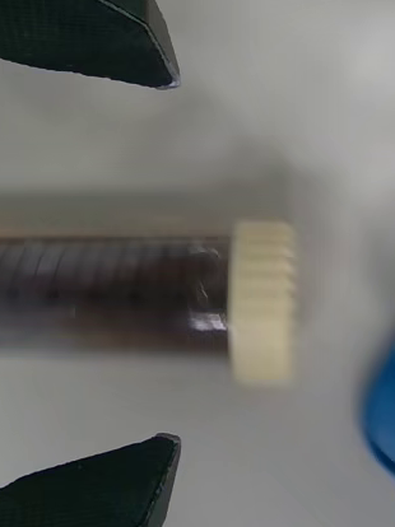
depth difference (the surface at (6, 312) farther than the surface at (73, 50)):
4.3 cm
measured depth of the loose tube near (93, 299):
11.7 cm
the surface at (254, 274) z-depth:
11.1 cm
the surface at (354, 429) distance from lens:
13.2 cm
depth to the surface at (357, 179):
12.4 cm
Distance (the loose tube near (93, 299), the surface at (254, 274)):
3.7 cm
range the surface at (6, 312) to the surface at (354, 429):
9.2 cm
